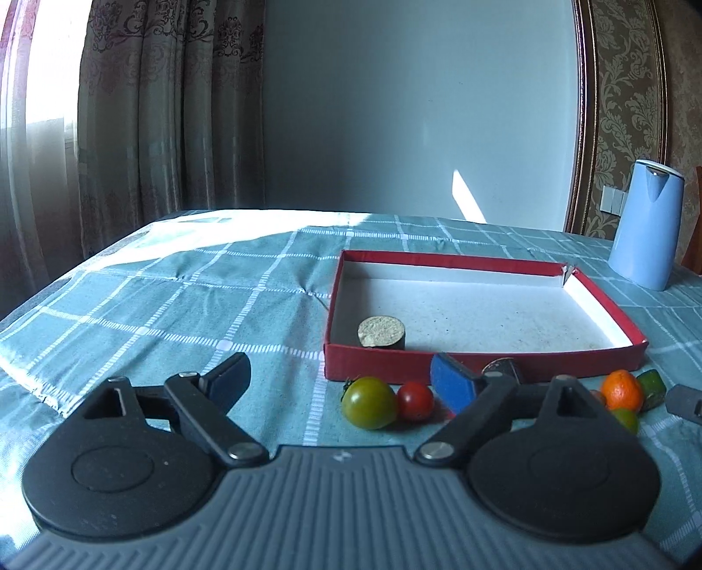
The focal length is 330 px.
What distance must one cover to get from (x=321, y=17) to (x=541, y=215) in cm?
112.0

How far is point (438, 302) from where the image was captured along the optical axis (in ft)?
1.104

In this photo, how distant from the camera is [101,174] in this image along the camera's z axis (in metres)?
0.680

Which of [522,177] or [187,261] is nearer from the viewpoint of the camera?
[187,261]

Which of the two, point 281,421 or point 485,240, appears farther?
point 485,240

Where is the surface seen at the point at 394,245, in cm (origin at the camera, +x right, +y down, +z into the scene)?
(8.2, -5.2, 50.3)

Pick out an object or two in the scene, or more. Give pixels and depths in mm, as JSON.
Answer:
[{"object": "red tray", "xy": [483, 364], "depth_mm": 209}, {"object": "plain wall", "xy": [408, 110], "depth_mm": 1037}]

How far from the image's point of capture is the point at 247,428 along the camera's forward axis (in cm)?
18.2

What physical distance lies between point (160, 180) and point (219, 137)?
0.387 metres

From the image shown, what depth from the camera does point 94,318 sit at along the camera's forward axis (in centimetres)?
27.2

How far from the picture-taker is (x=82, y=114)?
52.6 cm

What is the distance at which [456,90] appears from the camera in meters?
0.953

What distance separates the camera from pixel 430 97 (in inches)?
39.11

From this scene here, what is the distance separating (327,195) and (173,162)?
613 mm

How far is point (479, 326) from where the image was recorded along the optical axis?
29.6 centimetres

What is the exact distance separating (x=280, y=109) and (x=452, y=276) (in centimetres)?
111.3

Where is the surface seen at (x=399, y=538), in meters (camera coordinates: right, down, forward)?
(0.009, 0.040, 0.038)

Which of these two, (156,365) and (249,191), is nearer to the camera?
(156,365)
